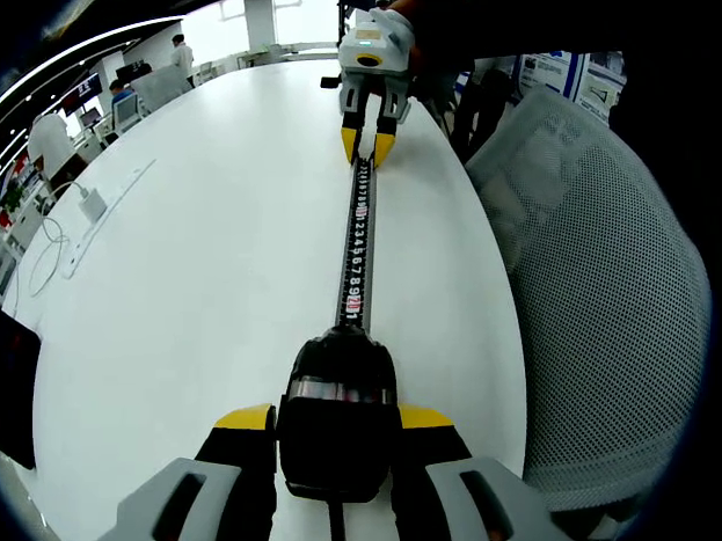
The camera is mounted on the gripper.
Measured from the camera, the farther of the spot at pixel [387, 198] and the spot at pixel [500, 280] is the spot at pixel [387, 198].
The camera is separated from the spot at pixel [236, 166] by 30.8 centimeters.
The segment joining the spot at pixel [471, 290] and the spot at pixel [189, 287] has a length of 26.3 centimeters.
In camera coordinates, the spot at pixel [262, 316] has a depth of 18.2 centimeters.
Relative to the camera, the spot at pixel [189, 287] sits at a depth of 19.1 centimeters.
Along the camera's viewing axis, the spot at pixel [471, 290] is 20.9 centimeters out.
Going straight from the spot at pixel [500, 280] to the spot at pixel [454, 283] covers 5.4 centimeters.
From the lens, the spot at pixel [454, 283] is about 21.2 centimeters away.
